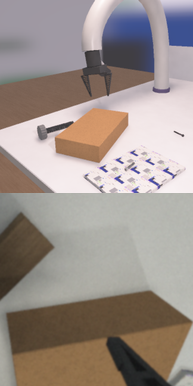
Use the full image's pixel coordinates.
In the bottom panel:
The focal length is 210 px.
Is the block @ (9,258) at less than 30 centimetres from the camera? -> yes
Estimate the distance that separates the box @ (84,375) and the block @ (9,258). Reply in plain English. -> The box @ (84,375) and the block @ (9,258) are 11.1 centimetres apart.
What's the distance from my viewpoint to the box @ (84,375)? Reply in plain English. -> The photo places the box @ (84,375) at a depth of 17.4 centimetres.
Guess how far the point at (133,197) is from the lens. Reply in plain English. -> The photo places the point at (133,197) at a depth of 17.4 centimetres.
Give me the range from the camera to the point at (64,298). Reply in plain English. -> The z-distance from the camera to the point at (64,298) is 19.1 centimetres.
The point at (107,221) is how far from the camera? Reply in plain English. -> Seen from the camera, the point at (107,221) lies at a depth of 17.3 centimetres.
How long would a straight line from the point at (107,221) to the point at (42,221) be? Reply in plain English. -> From the point at (107,221) to the point at (42,221) it is 5.0 centimetres.
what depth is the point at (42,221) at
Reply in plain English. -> In this image, the depth of the point at (42,221) is roughly 14.9 centimetres.
